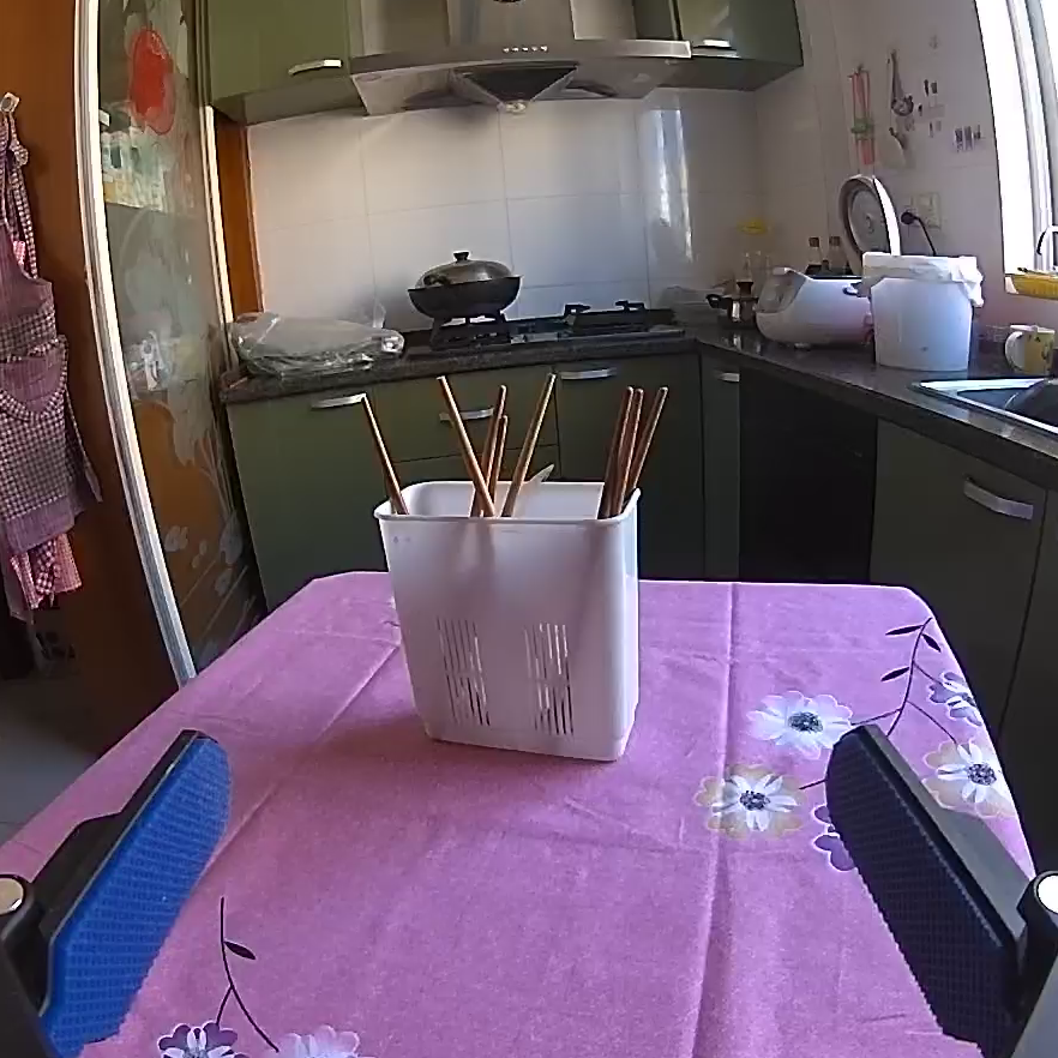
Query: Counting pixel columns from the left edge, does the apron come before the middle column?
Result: Yes.
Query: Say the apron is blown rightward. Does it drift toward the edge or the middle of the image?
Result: The middle.
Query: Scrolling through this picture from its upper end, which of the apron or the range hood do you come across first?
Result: The range hood.
